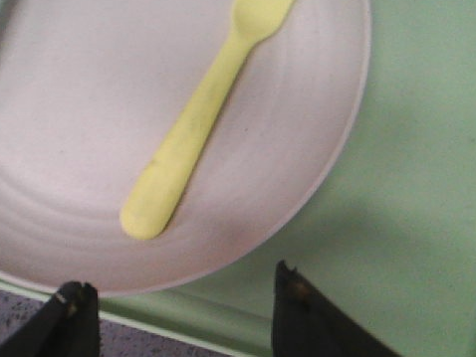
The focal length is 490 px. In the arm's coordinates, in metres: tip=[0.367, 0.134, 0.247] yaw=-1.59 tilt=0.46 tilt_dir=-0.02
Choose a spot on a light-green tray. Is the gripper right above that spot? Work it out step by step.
Light-green tray: pixel (393, 236)
Where the gripper would land: (184, 277)
Offset right in the image ≈ 0.103 m
Offset up in the image ≈ 0.016 m
Image right, in the arm's axes = (cos(yaw), sin(yaw)) = (cos(-1.59), sin(-1.59)) = (-0.019, -1.000)
Image up, in the arm's axes = (-sin(yaw), cos(yaw)) = (1.000, -0.019)
Move = offset right * image right + offset up * image up = 0.103 * (-0.019, -1.000) + 0.016 * (1.000, -0.019) = (0.014, -0.103) m
Goal = tip + move = (0.367, 0.134) + (0.014, -0.103) = (0.381, 0.031) m
Distance to move = sqrt(0.014^2 + (-0.103)^2) = 0.104 m
Lined up (within 0.02 m)? 0.104 >= 0.02, so no
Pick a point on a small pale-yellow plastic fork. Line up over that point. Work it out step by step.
Small pale-yellow plastic fork: pixel (263, 2)
Where the gripper would land: (184, 277)
Offset right in the image ≈ 0.041 m
Offset up in the image ≈ 0.131 m
Image right, in the arm's axes = (cos(yaw), sin(yaw)) = (cos(-1.59), sin(-1.59)) = (-0.019, -1.000)
Image up, in the arm's axes = (-sin(yaw), cos(yaw)) = (1.000, -0.019)
Move = offset right * image right + offset up * image up = 0.041 * (-0.019, -1.000) + 0.131 * (1.000, -0.019) = (0.130, -0.043) m
Goal = tip + move = (0.367, 0.134) + (0.130, -0.043) = (0.497, 0.091) m
Distance to move = sqrt(0.130^2 + (-0.043)^2) = 0.137 m
Lined up before moving (within 0.02 m)? 0.137 >= 0.02, so no
